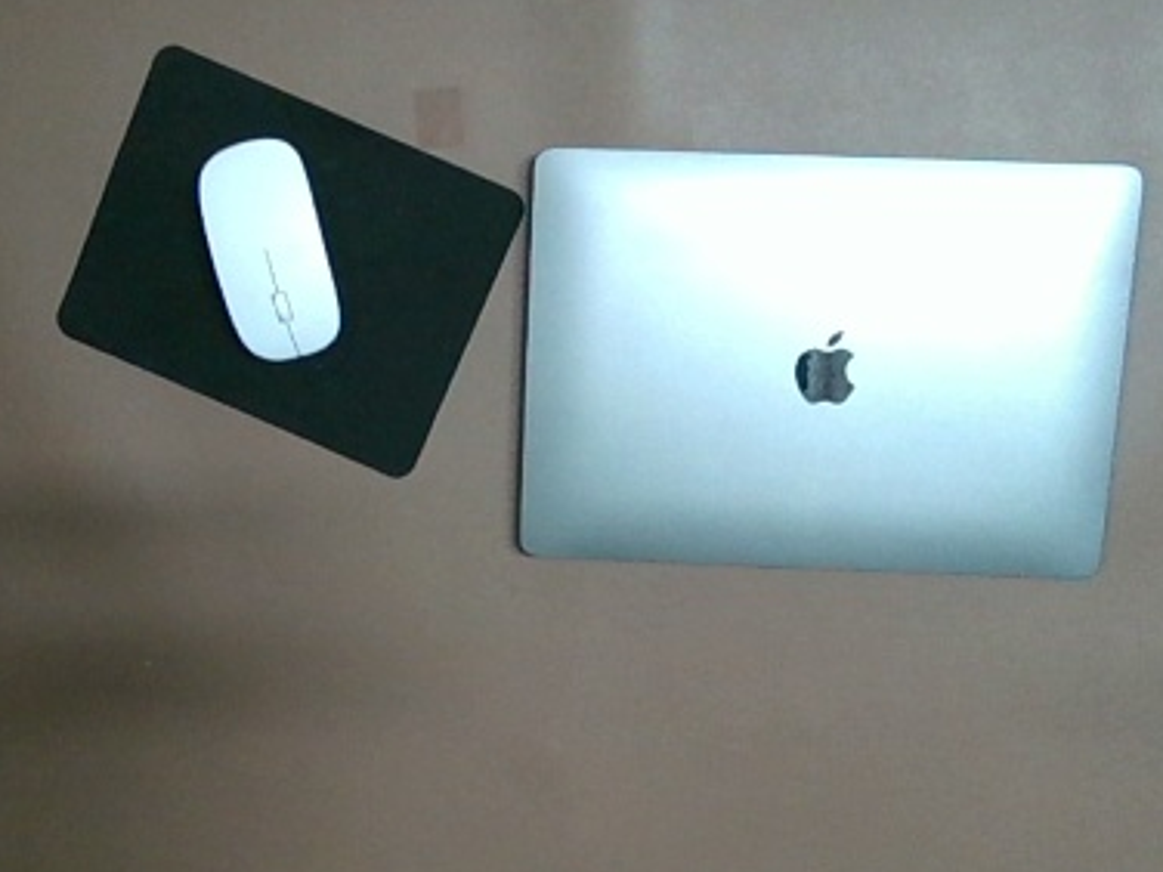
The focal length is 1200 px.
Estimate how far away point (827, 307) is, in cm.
60.9
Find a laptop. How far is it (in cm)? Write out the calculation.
Position in the image: (802, 357)
Opposite edges: (528, 350), (1122, 372)
Apparent size = √((1122 - 528)² + (372 - 350)²) = 594 px
True size ≈ 30.1 cm
Depth = focal length × true size / apparent size = 1200 × 30.1 / 594 = 60.8 cm
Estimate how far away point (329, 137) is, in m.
0.617
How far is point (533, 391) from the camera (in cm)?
62.5
